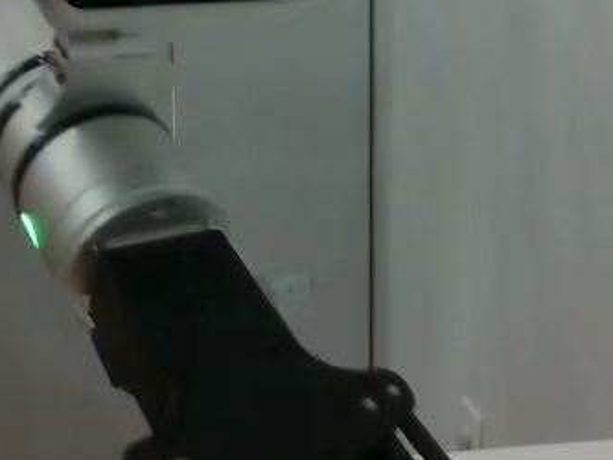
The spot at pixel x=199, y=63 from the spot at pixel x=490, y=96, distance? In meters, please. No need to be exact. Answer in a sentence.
The 3D distance between the spot at pixel x=199, y=63 and the spot at pixel x=490, y=96 comes to 0.71 meters.
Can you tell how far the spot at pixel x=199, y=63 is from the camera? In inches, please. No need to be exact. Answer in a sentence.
The distance between the lens and the spot at pixel x=199, y=63 is 82 inches.
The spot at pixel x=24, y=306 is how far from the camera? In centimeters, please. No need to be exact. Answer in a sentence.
The camera is separated from the spot at pixel x=24, y=306 by 224 centimeters.
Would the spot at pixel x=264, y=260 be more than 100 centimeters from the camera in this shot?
Yes
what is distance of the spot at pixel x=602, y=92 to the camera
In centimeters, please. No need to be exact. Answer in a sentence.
Relative to the camera, the spot at pixel x=602, y=92 sits at a depth of 125 centimeters.
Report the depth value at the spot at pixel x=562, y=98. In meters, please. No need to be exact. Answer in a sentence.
The spot at pixel x=562, y=98 sits 1.35 meters from the camera.
